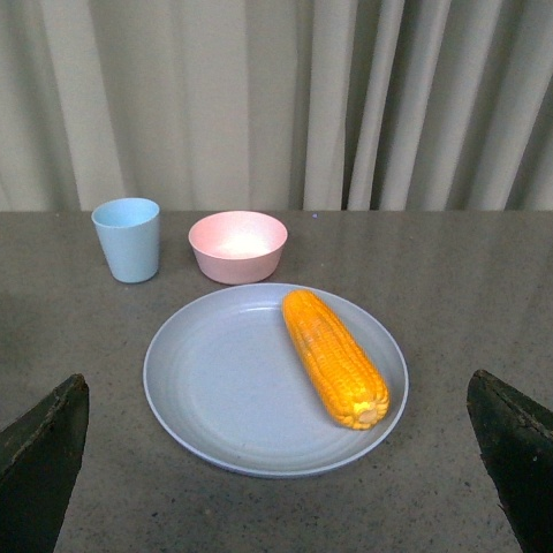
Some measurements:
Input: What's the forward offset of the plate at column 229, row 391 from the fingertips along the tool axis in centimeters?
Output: 22.1 cm or so.
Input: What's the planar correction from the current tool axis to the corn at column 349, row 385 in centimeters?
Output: 7.5 cm to the right and 17.2 cm down in the gripper's frame.
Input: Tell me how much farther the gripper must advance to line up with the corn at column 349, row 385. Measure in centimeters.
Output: 18.6 cm along the approach axis.
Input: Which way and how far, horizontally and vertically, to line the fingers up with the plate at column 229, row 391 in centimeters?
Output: 1.7 cm to the left and 21.2 cm down, roughly.
